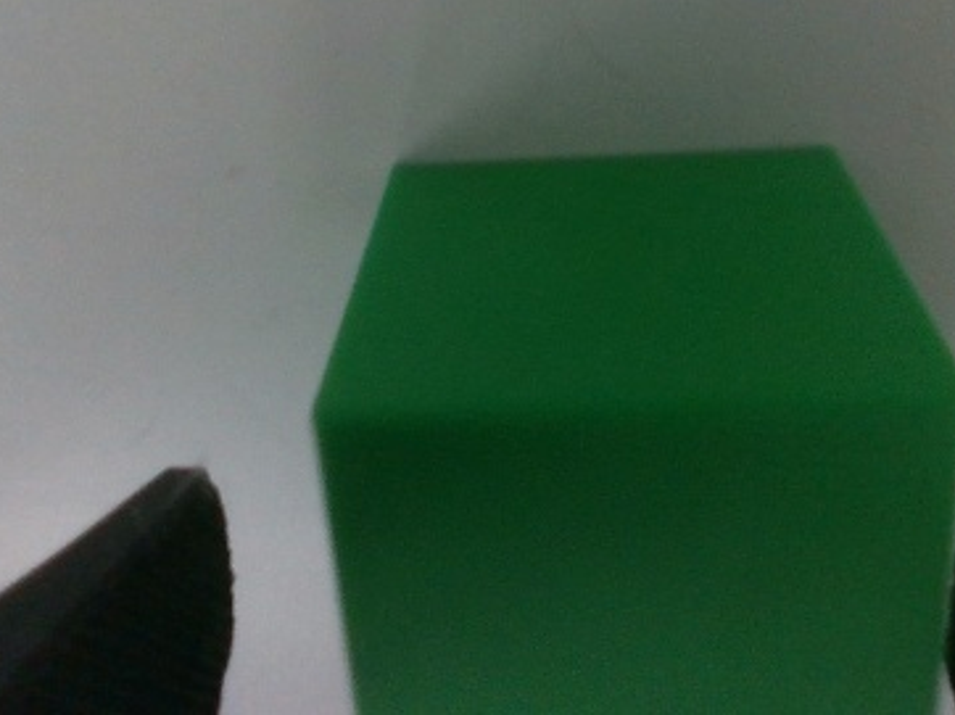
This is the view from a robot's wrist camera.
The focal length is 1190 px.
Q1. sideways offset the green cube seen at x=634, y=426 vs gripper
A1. right 0.1 in

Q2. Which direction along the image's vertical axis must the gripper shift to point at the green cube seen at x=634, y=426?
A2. up

